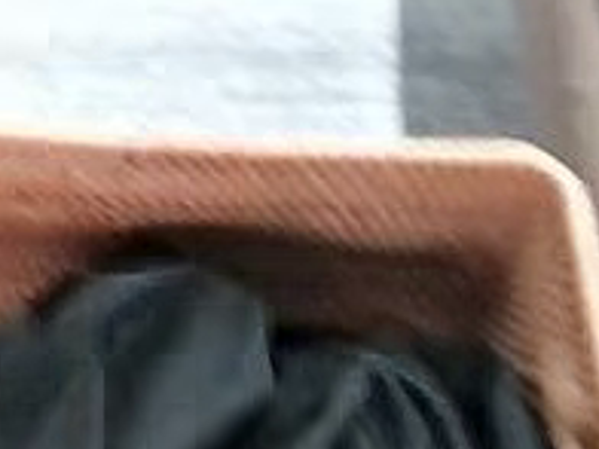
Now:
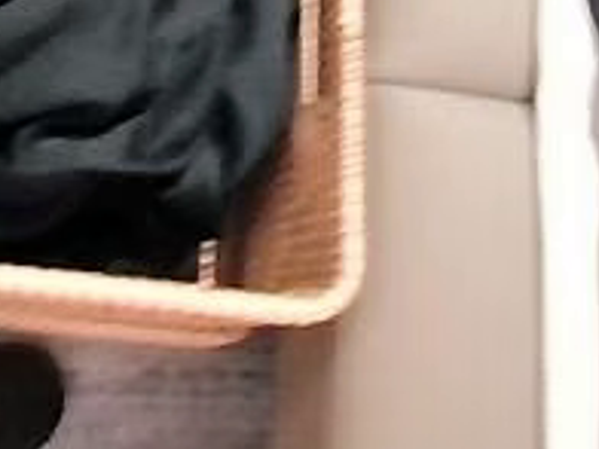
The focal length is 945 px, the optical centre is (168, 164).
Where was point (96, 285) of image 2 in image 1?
out of view
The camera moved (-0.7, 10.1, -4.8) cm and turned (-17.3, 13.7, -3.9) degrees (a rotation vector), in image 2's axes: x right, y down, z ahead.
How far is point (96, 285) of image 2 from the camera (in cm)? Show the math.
In image 1: out of view, so can't triangulate
Depth by eye ≈ 40.8 cm
